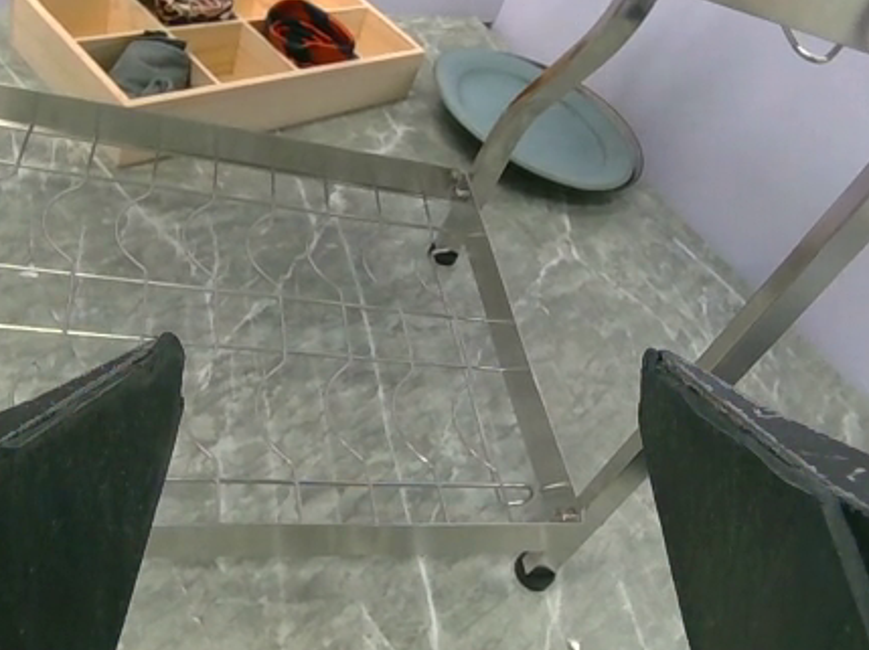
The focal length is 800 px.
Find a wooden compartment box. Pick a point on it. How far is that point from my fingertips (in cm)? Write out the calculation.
Where the fingertips would meet: pixel (409, 362), depth ≈ 14.9 cm
Wooden compartment box: pixel (71, 21), depth ≈ 62.0 cm
Forward = object depth − fingertip depth = 62.0 − 14.9 = 47.1 cm
Right of the fingertips ≈ -28.5 cm
Down from the fingertips ≈ -21.3 cm
Straight-line distance = √(forward² + right² + down²) = √(47.1² + (-28.5)² + (-21.3)²) = 59.0 cm
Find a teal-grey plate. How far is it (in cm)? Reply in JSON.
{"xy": [580, 146], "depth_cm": 80.2}
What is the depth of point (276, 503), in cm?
43.1
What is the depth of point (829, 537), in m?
0.08
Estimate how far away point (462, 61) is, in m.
0.82
